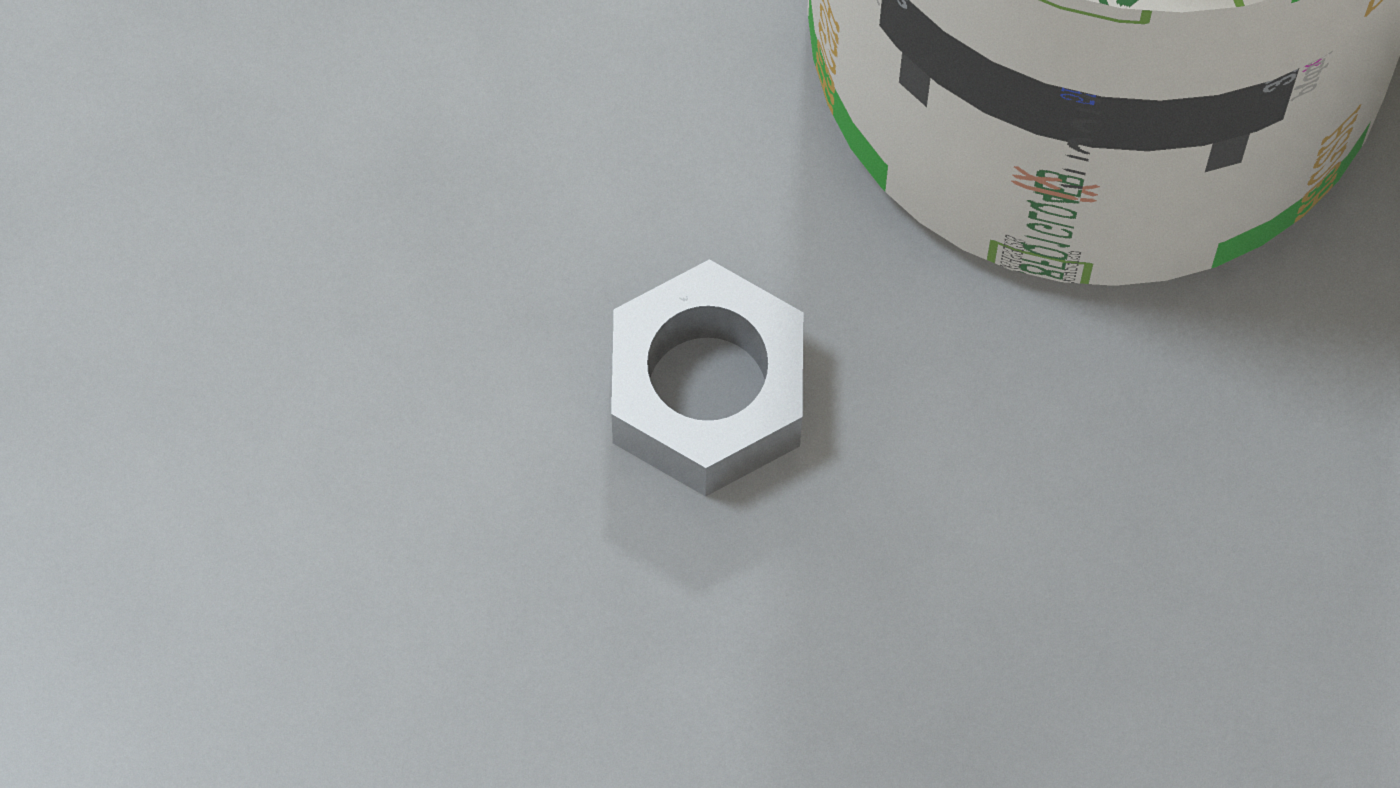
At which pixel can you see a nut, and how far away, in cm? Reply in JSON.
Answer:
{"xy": [717, 316], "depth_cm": 68.0}

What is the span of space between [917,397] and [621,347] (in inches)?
1.69

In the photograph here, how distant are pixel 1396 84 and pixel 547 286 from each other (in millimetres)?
122

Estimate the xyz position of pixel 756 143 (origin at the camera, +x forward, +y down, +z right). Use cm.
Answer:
(69.8, -3.5, 0.8)

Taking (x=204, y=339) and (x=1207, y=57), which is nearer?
(x=1207, y=57)

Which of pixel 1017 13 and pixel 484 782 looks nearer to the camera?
pixel 1017 13

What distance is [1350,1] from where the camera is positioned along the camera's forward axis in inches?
23.87

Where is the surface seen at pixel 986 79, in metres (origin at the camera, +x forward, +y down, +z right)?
(0.627, -0.039, 0.036)

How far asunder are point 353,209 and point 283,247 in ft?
0.036

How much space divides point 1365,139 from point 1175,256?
0.115 ft

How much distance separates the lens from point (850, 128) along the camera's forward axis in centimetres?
68.5

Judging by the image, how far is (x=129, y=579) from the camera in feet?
2.225

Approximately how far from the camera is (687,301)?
26.62 inches

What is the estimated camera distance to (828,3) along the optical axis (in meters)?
0.664

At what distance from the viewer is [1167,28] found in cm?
59.7

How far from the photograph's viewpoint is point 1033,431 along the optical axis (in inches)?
26.97

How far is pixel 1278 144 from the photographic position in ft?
2.120

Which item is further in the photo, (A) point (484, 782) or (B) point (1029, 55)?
(A) point (484, 782)
